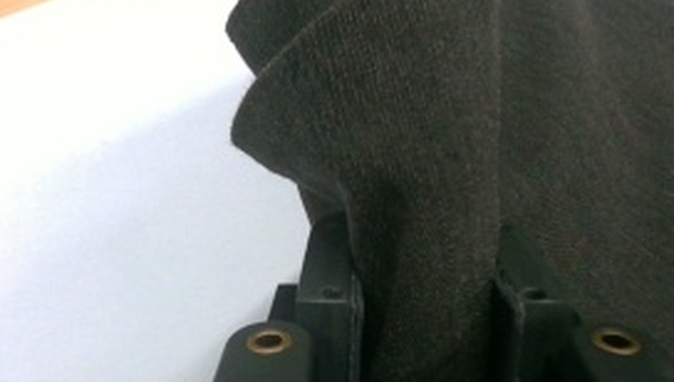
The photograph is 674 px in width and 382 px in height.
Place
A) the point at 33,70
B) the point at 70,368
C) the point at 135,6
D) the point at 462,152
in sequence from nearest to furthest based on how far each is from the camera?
the point at 462,152
the point at 70,368
the point at 33,70
the point at 135,6

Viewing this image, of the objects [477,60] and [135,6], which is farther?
[135,6]

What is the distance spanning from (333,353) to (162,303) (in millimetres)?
159

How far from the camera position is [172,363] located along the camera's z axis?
0.21m

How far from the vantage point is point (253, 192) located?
0.828 feet

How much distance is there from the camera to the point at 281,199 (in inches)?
9.90

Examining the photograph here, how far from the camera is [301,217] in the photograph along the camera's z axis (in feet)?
0.81

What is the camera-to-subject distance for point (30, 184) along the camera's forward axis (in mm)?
242

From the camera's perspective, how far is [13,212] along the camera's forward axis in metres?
0.23

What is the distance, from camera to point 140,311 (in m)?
0.22

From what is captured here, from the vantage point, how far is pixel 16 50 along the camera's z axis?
0.28 meters

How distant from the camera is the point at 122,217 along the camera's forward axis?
0.24 m

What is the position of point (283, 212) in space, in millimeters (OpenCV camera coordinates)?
(-24, 10, 248)

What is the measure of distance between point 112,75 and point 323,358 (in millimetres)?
245

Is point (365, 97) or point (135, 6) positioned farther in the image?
point (135, 6)

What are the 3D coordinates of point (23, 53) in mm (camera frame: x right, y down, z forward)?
(-157, -69, 282)

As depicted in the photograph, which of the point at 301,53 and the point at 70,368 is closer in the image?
the point at 301,53

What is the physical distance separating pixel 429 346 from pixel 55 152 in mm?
226

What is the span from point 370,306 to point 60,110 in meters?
0.23

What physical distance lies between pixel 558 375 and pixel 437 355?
0.059 feet

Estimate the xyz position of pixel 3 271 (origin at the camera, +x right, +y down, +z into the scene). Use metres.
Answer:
(-0.133, 0.032, 0.220)

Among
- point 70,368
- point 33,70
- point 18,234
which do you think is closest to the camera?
point 70,368

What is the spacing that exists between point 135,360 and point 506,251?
0.546ft
